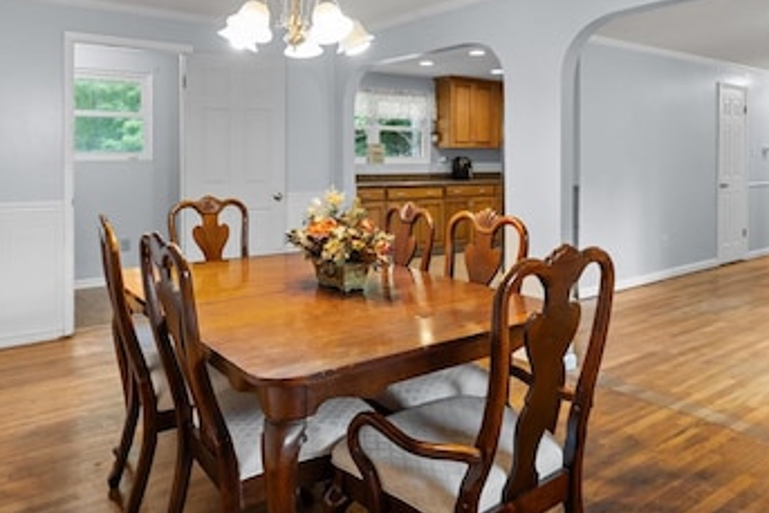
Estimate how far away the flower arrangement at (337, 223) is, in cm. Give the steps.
Edges: (286, 235), (387, 235)
Real size ≈ 36.4 cm
Size in the image = 387 − 286 = 101 px
Focal length ≈ 660 px
Distance from the camera = focal length × real size ÷ size in the image = 660 × 36.4 ÷ 101 = 237.9 cm
